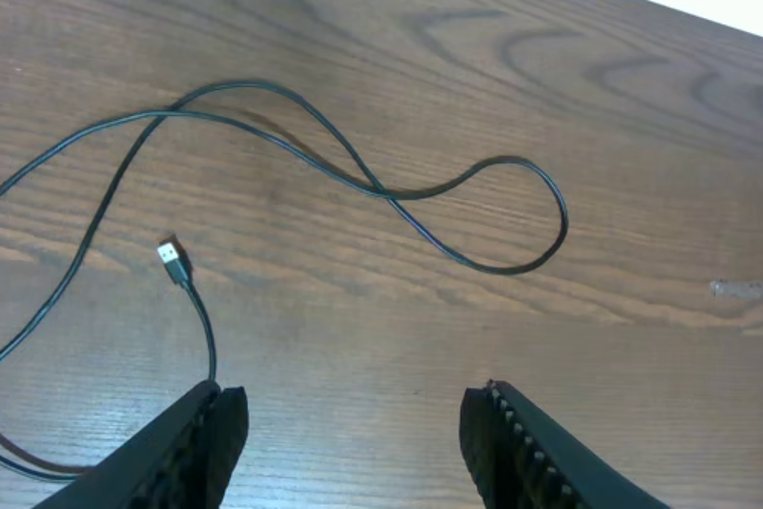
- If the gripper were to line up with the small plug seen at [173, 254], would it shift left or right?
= left
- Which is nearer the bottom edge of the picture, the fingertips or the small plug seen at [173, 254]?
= the fingertips
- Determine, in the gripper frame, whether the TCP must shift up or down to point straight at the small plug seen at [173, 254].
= down
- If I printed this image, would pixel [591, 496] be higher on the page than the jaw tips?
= no
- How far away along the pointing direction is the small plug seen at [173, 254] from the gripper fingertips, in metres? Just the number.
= 0.247
